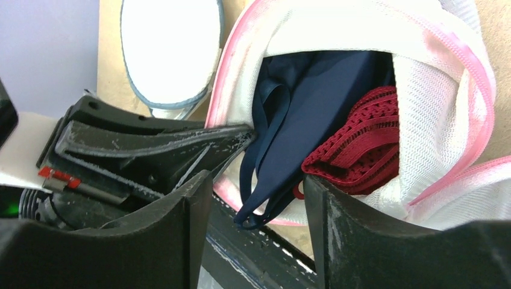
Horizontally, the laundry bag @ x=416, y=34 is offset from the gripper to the right.
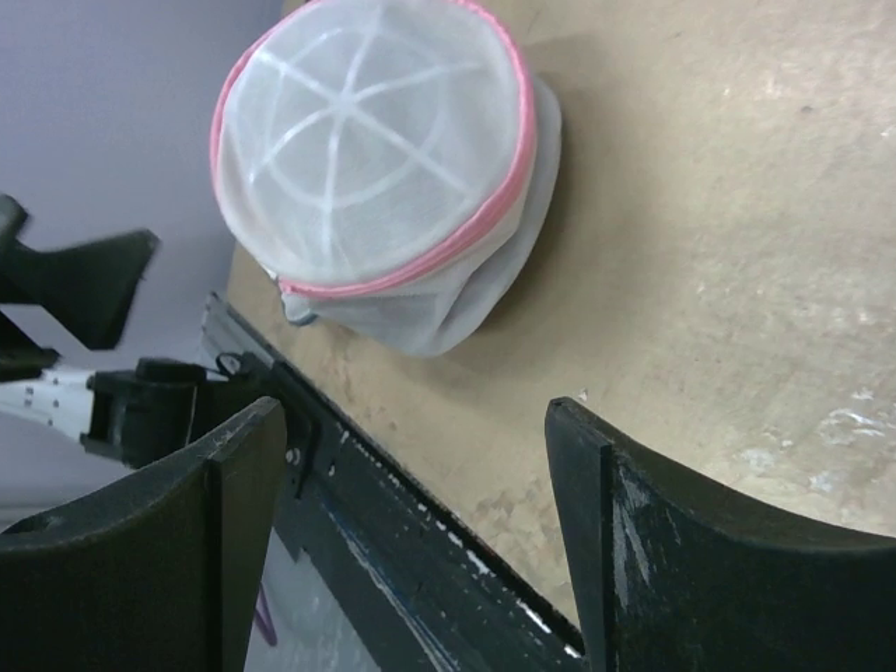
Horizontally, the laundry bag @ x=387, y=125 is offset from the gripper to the left.
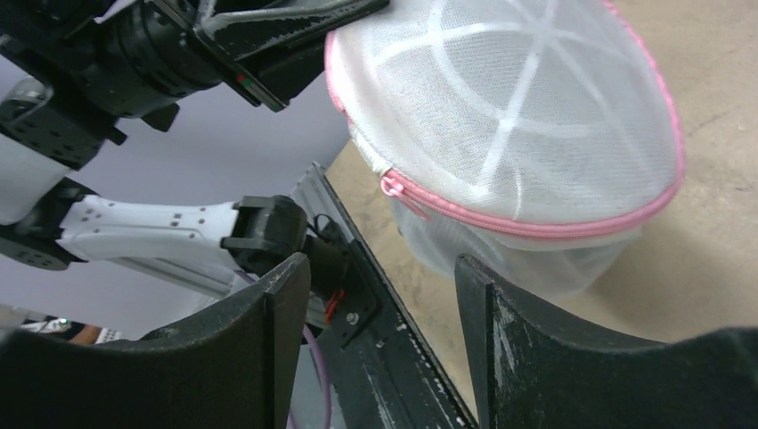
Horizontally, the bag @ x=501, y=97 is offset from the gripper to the right.
